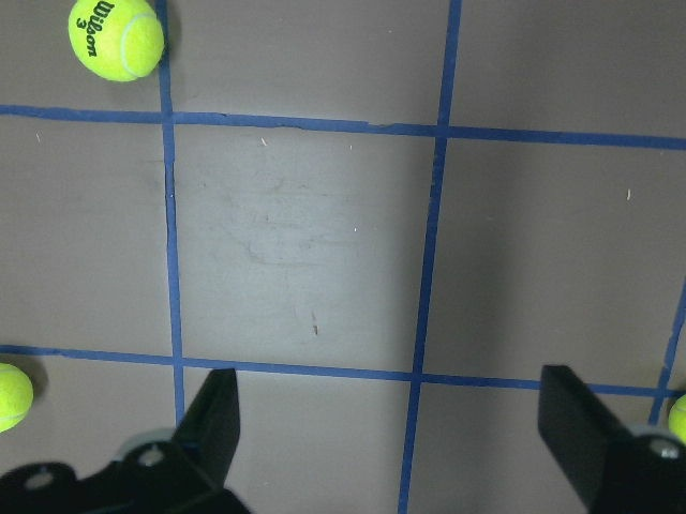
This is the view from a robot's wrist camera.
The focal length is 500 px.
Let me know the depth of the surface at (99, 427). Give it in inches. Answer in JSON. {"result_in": 20.8}
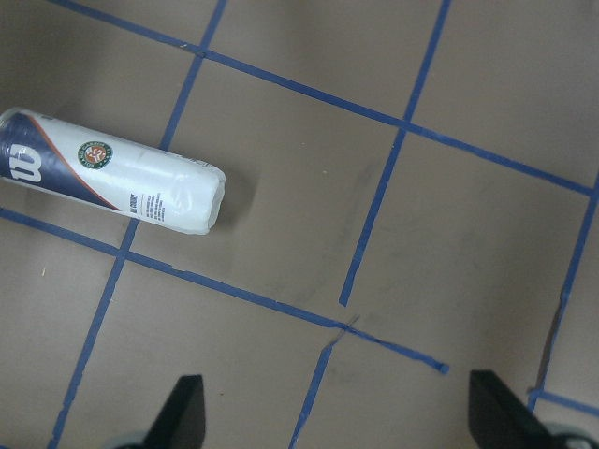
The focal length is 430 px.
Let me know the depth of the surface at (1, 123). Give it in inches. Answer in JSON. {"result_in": 15.8}
